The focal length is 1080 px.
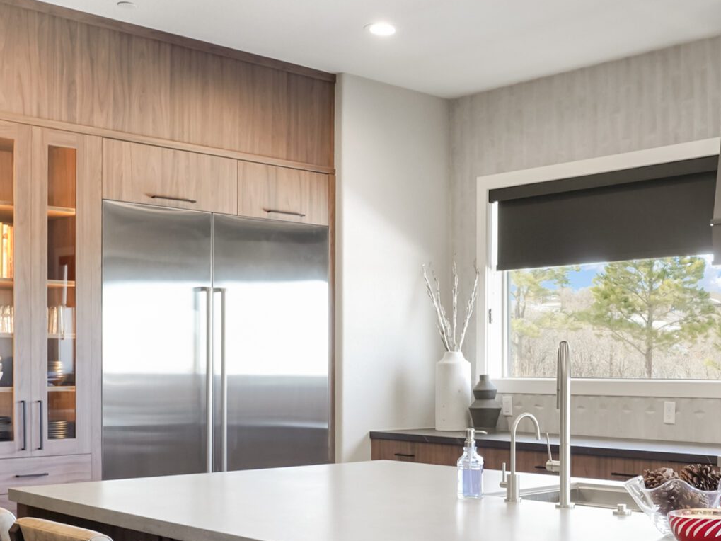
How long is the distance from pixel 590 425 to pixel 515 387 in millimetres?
565

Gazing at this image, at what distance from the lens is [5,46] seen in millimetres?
4868

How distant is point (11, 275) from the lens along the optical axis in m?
4.82

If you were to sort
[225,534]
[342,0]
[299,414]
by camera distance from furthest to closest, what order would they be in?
[299,414] → [342,0] → [225,534]

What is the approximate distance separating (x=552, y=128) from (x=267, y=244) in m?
1.60

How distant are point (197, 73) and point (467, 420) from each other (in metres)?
2.21

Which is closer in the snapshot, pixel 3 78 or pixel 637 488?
pixel 637 488

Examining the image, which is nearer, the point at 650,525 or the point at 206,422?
the point at 650,525

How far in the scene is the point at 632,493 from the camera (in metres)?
2.52

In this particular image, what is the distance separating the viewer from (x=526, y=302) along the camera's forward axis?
235 inches

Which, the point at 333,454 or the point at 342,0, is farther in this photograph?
the point at 333,454

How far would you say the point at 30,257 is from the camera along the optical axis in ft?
15.9

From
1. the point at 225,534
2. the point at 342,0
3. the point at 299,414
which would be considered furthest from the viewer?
the point at 299,414

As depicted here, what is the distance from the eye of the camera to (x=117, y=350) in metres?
5.04

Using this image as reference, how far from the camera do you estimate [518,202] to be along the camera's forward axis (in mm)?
5935

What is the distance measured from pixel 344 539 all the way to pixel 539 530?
0.42 metres

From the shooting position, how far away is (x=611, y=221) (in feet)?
17.7

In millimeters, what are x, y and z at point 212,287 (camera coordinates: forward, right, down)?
(5358, -682, 87)

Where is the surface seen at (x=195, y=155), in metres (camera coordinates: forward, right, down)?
(5.38, -0.75, -0.53)

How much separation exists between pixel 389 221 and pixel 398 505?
3.45 m

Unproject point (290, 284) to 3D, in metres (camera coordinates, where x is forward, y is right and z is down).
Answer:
(5.63, -0.34, 0.08)

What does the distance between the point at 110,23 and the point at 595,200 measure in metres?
2.42

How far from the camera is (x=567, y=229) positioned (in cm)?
562
